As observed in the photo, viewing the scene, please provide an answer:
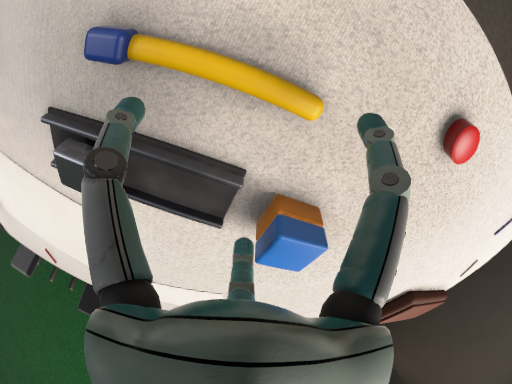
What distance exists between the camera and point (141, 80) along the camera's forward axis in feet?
0.47

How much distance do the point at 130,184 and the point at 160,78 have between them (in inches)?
5.30

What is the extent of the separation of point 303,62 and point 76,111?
23.6 cm

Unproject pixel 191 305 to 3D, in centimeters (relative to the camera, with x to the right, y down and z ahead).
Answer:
(-1.1, 2.0, 3.2)

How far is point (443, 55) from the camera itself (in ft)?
0.34

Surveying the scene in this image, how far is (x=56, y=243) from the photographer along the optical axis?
386 mm

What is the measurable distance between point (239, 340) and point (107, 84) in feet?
0.72

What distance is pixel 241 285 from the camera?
133 millimetres

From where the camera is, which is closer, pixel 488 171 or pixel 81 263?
pixel 488 171

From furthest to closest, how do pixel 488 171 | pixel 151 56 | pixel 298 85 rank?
pixel 488 171 → pixel 298 85 → pixel 151 56

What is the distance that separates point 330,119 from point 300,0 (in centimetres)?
10.4

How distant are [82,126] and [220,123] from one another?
15.3cm

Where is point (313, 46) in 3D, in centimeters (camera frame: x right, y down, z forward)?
(4.3, -11.0, 12.6)

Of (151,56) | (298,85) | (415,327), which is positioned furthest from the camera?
(415,327)

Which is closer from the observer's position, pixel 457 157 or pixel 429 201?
pixel 457 157

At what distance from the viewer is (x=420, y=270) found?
1.296 ft

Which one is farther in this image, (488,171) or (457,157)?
(488,171)

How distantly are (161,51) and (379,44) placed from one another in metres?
0.17

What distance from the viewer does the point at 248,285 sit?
0.13 m

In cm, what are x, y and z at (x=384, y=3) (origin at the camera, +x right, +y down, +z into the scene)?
(9.9, -14.6, 9.1)

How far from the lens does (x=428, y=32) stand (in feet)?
0.32

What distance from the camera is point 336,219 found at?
0.26 metres

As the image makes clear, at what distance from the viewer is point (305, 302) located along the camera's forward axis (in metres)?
0.49
